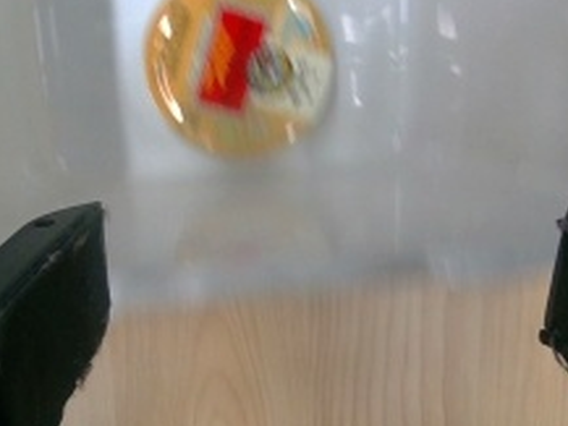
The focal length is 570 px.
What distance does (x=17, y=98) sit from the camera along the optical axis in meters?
0.222

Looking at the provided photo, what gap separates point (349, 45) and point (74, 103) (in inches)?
4.60

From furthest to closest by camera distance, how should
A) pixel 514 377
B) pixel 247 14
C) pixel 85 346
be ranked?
pixel 514 377 → pixel 247 14 → pixel 85 346

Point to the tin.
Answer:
(242, 58)

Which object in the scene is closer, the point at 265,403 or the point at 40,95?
the point at 40,95

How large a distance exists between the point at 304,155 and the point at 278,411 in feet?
0.404

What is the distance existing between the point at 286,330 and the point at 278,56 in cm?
12.3

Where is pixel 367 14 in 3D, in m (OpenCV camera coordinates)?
(0.035, -0.084, 0.241)

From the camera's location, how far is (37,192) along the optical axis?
9.04 inches

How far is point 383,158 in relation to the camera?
0.253 m

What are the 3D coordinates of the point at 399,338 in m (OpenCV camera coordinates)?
(0.055, 0.060, 0.275)

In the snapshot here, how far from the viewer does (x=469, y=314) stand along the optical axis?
27.9 centimetres

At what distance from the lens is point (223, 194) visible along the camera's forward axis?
0.242 meters

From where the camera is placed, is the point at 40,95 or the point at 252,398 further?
the point at 252,398

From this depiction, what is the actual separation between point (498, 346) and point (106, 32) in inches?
9.20

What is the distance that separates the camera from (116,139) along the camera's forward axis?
0.770 feet

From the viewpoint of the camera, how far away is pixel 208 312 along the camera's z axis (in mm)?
256

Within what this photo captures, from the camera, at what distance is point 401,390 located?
28.1 centimetres
